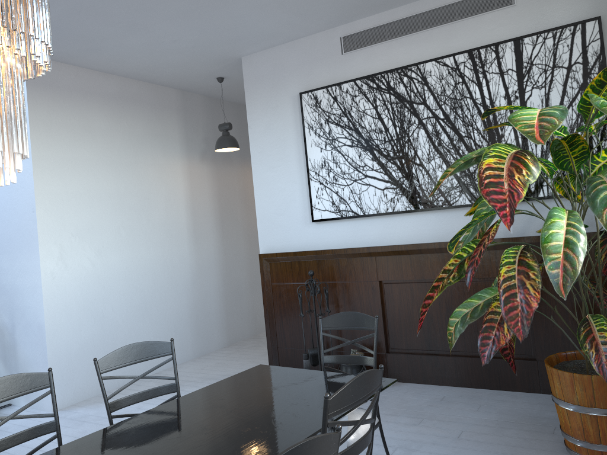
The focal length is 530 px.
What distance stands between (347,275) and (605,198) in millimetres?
2866

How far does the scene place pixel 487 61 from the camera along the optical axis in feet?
13.8

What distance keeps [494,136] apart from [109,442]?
3463 millimetres

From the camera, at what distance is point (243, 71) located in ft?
18.2

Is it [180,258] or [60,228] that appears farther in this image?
[180,258]

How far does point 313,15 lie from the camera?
15.2 feet

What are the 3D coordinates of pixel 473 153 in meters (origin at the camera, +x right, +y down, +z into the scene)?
(0.93, -0.29, 2.88)

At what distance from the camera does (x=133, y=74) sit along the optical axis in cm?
579

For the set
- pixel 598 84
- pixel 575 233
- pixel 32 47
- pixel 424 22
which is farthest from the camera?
pixel 424 22

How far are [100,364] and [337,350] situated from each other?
2.82m

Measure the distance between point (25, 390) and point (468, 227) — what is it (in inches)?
94.4

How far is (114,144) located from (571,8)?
4467 mm

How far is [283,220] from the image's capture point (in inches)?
210

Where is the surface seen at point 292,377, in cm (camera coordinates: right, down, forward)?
(-6, 88, 272)

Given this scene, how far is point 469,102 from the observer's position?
14.1 feet

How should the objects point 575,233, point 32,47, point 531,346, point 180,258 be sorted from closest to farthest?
point 32,47, point 575,233, point 531,346, point 180,258

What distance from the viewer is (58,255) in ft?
16.3

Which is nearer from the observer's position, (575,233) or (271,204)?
(575,233)

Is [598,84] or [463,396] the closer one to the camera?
[598,84]

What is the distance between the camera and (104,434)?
2160 millimetres

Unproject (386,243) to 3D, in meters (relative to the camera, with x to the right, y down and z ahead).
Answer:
(0.75, 0.33, 4.74)

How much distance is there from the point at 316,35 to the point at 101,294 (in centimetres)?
336

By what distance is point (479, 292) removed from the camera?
10.7 feet
